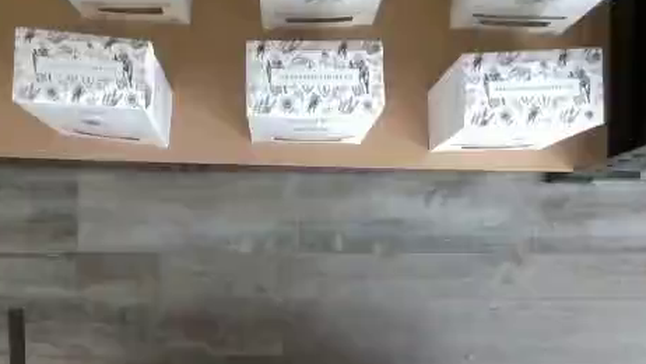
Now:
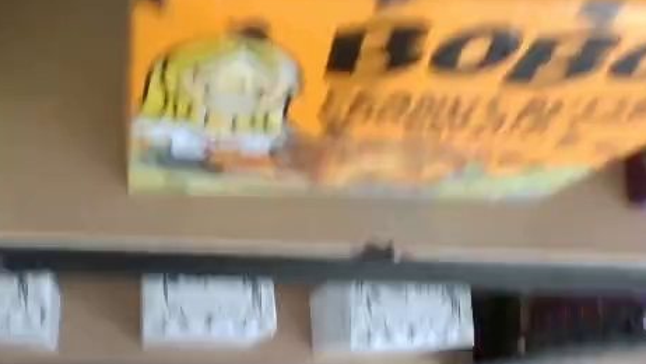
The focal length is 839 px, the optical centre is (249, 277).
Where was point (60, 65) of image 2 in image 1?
out of view
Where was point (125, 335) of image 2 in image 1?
[236, 132]
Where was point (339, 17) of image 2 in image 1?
out of view
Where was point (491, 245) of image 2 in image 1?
out of view
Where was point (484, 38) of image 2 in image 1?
out of view
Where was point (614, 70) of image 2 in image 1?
out of view
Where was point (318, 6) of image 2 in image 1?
out of view
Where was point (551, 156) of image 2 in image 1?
out of view
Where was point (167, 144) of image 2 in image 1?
out of view
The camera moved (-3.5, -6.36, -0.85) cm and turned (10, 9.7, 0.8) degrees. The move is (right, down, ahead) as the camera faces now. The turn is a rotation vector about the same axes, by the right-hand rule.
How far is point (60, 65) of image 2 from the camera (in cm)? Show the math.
Same point in image 1: out of view, so can't triangulate
Estimated depth: about 30.4 cm
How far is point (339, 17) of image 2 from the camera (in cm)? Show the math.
Same point in image 1: out of view, so can't triangulate
Estimated depth: about 16.7 cm
